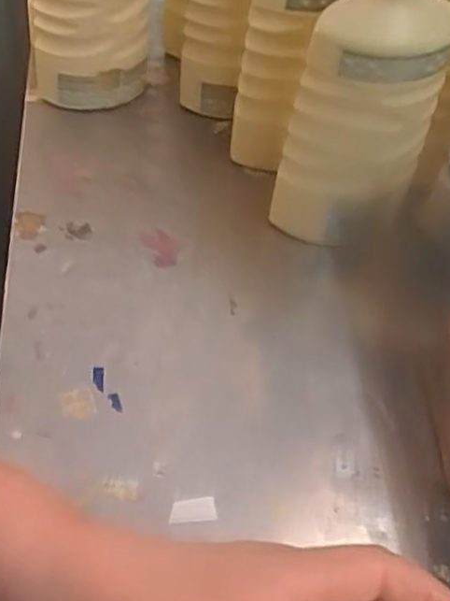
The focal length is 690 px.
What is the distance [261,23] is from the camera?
517mm

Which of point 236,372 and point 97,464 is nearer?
point 97,464

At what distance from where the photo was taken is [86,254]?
0.537m

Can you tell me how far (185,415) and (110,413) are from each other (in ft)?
0.164

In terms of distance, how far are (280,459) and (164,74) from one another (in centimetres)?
41.6

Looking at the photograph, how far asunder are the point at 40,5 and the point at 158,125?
143mm

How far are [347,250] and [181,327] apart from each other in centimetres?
15.3

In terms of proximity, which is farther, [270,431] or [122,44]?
[122,44]

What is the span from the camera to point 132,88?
0.643 metres

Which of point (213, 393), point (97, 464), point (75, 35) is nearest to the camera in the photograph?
point (97, 464)

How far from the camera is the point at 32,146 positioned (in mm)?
596

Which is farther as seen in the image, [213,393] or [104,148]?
[104,148]

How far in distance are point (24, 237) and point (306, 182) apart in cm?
22.4

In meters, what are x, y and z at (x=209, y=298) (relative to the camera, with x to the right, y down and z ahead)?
(-0.013, -0.001, 0.526)

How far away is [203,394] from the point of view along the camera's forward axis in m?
0.474

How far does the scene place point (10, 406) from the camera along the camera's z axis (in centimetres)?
44.8

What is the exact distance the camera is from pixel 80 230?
0.550m

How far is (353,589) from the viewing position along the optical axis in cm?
25.7

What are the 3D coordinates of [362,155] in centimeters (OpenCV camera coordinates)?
(9.8, -10.5, 51.8)

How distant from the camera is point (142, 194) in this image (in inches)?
22.94

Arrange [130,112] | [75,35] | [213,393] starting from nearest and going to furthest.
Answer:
[213,393] → [75,35] → [130,112]

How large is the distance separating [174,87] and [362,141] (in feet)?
0.797

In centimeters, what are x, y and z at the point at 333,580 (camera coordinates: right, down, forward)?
(3.8, 10.1, 25.3)
